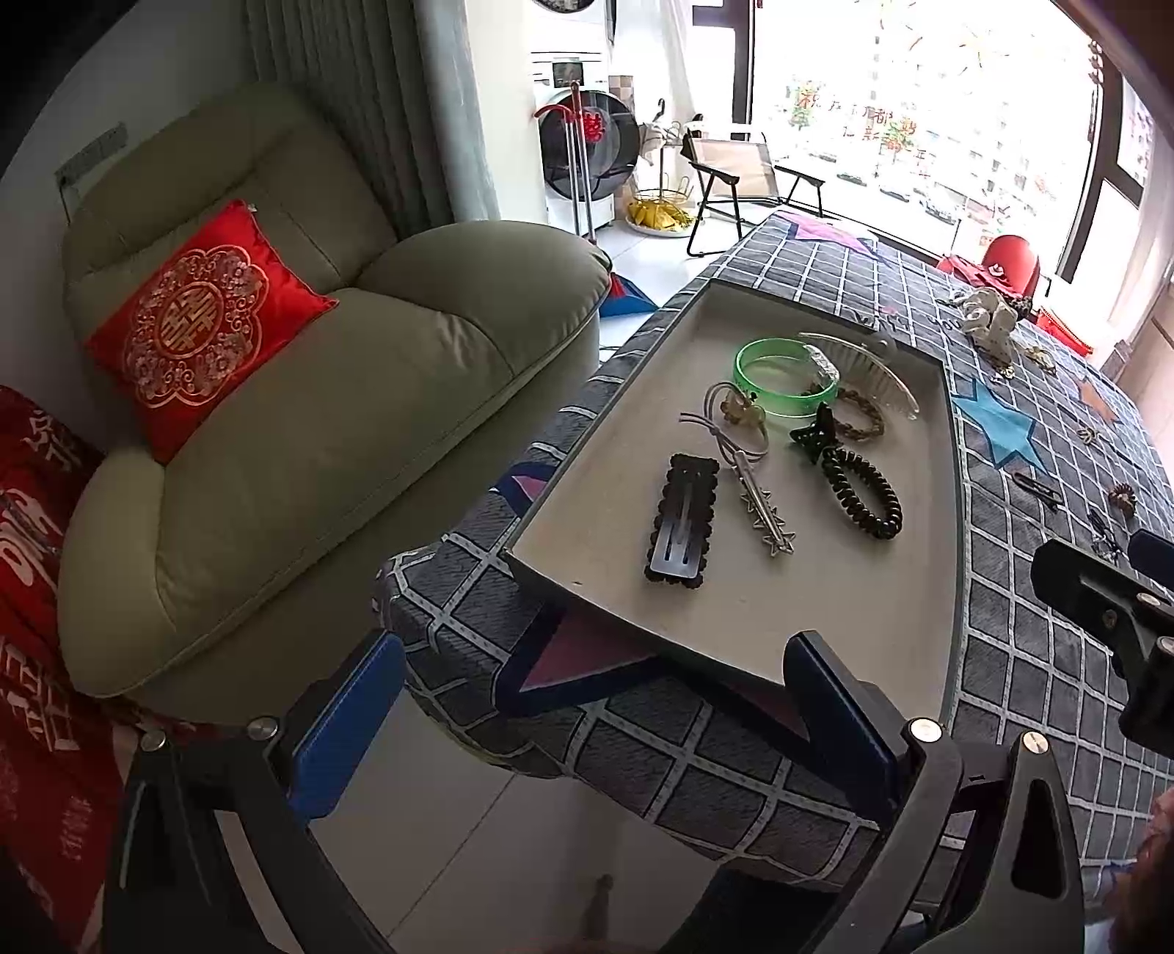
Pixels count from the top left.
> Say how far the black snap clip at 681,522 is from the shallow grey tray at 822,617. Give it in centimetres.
8.8cm
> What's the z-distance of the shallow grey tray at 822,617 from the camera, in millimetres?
197mm
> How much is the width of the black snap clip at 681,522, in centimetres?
2.9cm
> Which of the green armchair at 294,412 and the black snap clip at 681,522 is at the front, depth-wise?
The black snap clip
